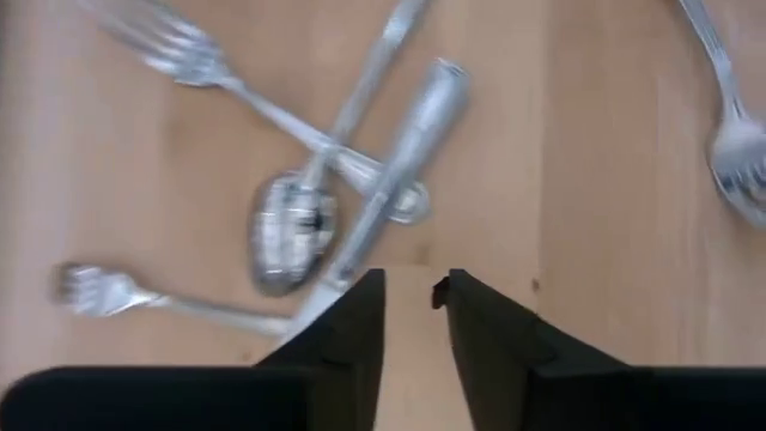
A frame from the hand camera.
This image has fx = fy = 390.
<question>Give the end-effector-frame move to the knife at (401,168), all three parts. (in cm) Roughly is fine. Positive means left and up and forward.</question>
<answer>0, 2, 8</answer>
